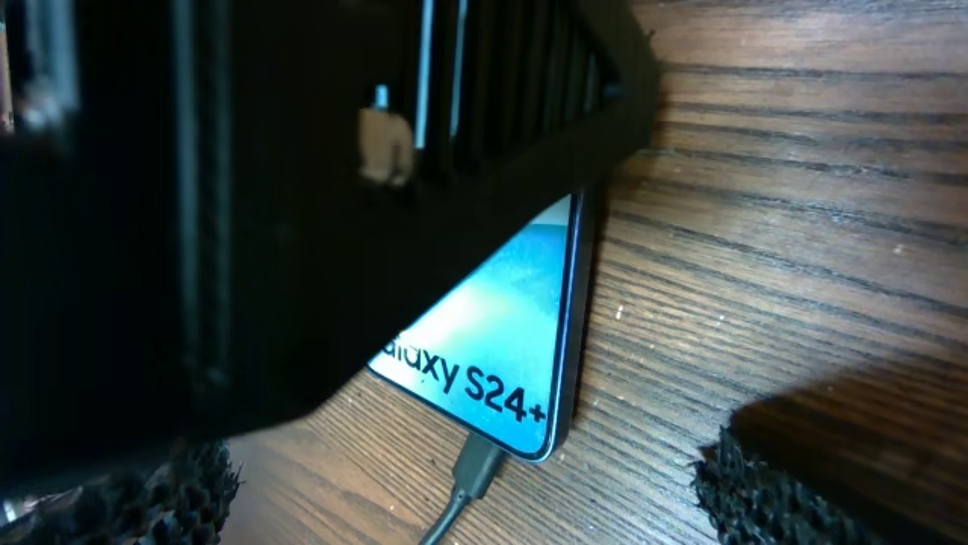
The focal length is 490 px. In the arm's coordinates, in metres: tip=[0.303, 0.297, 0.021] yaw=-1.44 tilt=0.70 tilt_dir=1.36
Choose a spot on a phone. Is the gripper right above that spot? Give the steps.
Phone: pixel (486, 358)
Spot straight below the gripper: (548, 401)
Error right in the picture ≈ -0.017 m
Error up in the picture ≈ 0.007 m
Picture right, in the arm's axes = (cos(yaw), sin(yaw)) = (cos(-1.44), sin(-1.44)) = (0.130, -0.991)
Picture up, in the arm's axes = (-sin(yaw), cos(yaw)) = (0.991, 0.130)
Move = error right * picture right + error up * picture up = -0.017 * (0.130, -0.991) + 0.007 * (0.991, 0.130) = (0.005, 0.018) m
Goal = tip + move = (0.303, 0.297) + (0.005, 0.018) = (0.308, 0.315) m
Length of the move = sqrt(0.005^2 + 0.018^2) = 0.019 m
Lined up (within 0.02 m)? 0.019 < 0.02, so yes
